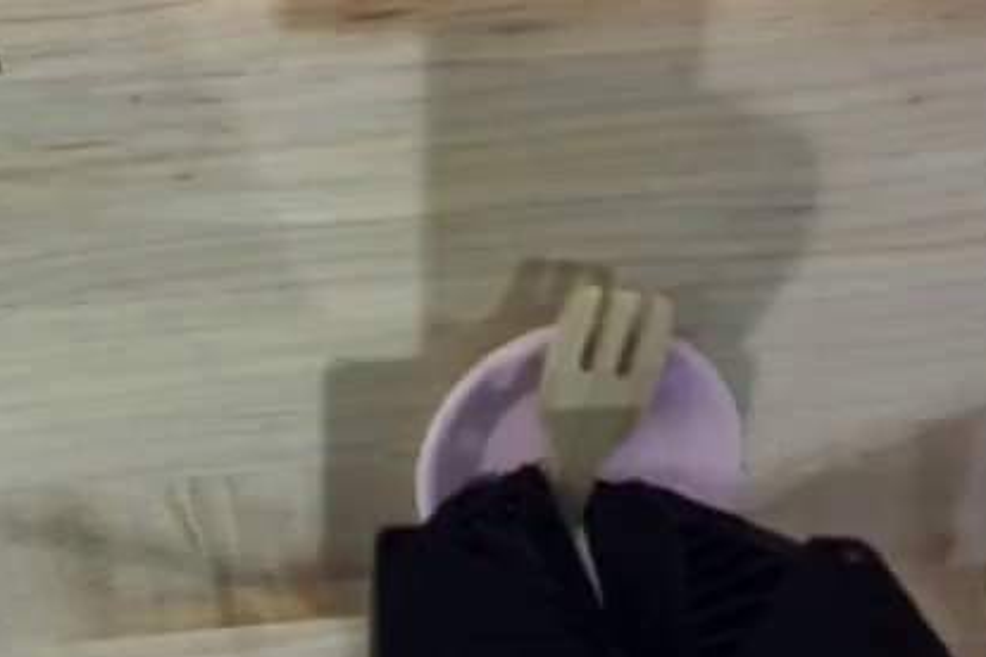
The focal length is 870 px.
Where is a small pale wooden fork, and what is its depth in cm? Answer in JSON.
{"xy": [608, 343], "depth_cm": 19.8}
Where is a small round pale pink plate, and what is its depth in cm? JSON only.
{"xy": [684, 451], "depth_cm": 21.9}
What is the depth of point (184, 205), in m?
0.187
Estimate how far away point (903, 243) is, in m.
0.203
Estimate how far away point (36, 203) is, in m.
0.184
